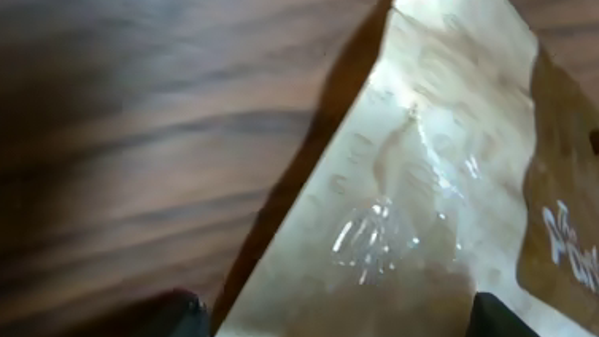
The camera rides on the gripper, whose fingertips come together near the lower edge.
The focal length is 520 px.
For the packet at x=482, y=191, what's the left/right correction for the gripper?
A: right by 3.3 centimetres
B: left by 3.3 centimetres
A
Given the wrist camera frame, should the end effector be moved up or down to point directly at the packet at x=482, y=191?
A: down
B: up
B
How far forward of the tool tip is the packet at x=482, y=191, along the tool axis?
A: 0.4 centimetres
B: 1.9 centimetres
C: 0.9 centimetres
B
